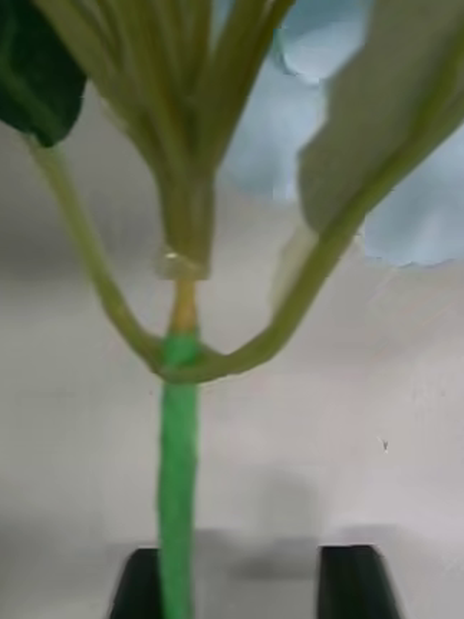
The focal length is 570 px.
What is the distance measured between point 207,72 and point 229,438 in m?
0.061

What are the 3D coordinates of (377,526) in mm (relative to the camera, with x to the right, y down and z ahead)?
(27, 40, 105)

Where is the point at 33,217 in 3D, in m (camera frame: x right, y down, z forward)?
(-0.032, -0.015, 0.092)

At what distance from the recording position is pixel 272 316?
0.096m

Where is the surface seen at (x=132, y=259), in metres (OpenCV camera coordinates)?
(-0.016, -0.008, 0.092)

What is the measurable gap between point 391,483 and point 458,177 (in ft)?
0.179

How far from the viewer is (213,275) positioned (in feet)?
0.304

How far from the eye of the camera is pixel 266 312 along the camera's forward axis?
0.096m

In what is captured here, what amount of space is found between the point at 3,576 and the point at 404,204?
9.9cm

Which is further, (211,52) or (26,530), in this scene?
(26,530)

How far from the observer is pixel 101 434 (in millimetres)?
100

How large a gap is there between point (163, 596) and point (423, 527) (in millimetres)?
49

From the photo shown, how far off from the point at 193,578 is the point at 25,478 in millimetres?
36

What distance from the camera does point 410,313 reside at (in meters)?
0.093

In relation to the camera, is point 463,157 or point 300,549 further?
point 300,549

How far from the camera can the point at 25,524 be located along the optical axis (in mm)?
105

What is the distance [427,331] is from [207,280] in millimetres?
38

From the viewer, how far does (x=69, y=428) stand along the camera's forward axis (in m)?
0.099

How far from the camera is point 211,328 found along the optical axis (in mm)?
95

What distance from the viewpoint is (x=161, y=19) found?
8.0cm
